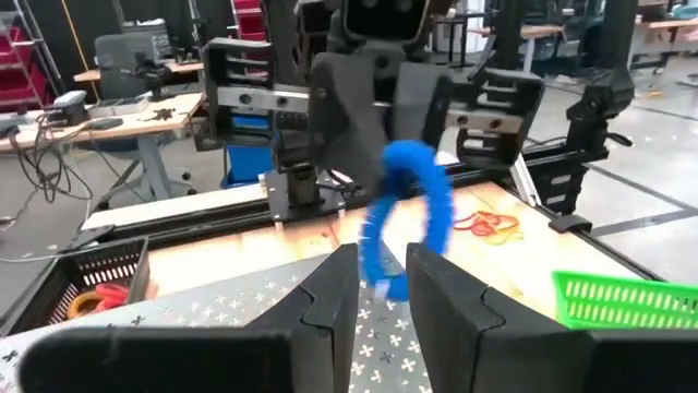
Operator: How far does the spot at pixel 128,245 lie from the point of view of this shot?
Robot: Around 48.8 centimeters
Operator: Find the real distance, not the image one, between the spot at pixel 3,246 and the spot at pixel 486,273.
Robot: Around 293.0 centimeters
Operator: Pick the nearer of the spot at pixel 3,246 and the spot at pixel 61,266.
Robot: The spot at pixel 61,266
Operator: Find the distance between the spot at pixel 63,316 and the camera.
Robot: Around 42.9 centimeters
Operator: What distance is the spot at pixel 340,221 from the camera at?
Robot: Around 59.6 centimeters
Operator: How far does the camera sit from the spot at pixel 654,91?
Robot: Around 421.3 centimeters
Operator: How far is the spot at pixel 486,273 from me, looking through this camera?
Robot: Around 45.4 centimeters
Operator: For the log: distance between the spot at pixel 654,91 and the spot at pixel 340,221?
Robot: Around 532.7 centimeters
